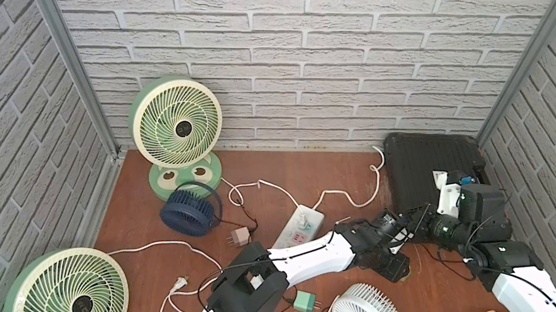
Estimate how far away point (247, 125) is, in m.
1.192
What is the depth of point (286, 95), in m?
1.105
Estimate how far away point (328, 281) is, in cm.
94.9
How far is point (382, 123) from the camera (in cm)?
119.1
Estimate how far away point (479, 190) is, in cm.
61.9
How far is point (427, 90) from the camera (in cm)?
109.7
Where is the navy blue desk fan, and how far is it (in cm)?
(186, 212), 92.9 cm
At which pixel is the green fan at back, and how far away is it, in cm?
(176, 120), 93.0 cm
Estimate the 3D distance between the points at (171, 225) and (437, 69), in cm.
83.6
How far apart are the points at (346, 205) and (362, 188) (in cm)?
9.7
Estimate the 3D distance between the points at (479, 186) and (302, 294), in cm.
45.9
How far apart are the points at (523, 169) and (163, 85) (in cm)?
96.9
